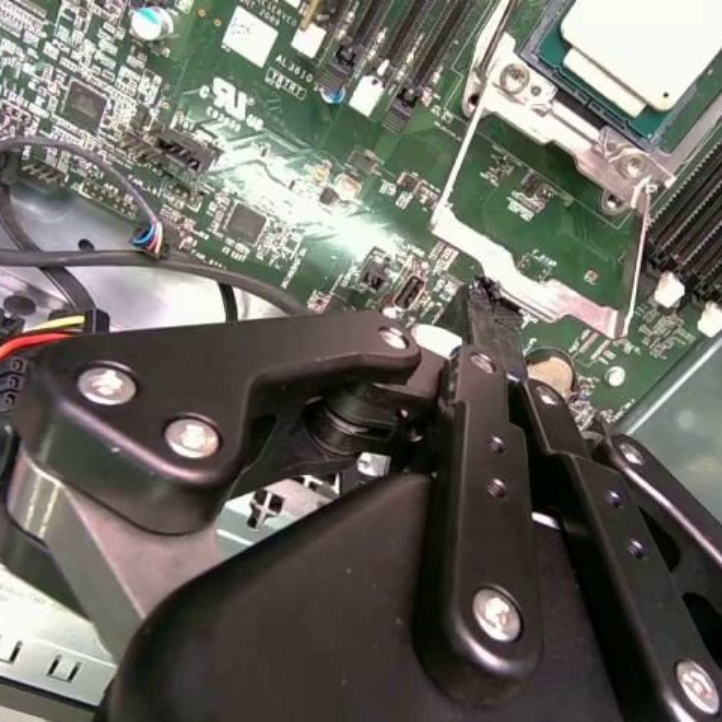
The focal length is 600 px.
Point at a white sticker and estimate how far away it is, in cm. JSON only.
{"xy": [248, 36], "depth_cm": 17.4}
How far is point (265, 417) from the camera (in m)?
0.097
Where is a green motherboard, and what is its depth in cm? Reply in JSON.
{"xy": [285, 187], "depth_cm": 19.7}
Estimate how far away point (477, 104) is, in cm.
17.7
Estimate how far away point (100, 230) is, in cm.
21.7
